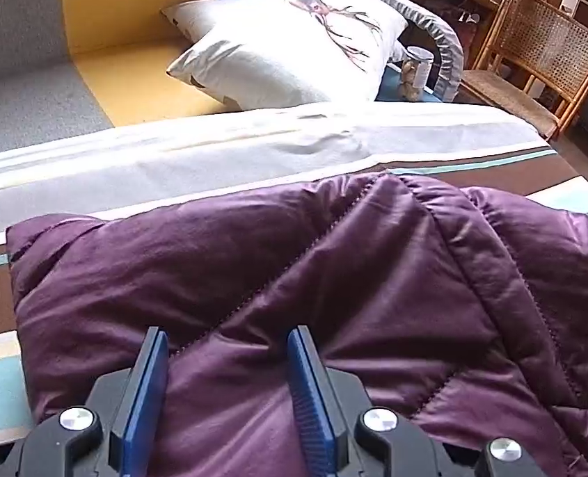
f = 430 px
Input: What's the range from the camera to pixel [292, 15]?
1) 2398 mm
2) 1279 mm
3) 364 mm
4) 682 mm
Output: 4
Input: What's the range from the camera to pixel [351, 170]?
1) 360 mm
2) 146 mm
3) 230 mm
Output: 1
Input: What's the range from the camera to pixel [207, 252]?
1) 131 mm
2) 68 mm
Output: 1
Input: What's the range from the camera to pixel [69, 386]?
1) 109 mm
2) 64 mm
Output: 1
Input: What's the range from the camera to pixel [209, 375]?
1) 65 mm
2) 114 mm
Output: 2
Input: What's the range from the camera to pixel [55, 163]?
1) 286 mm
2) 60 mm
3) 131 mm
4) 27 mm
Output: 1
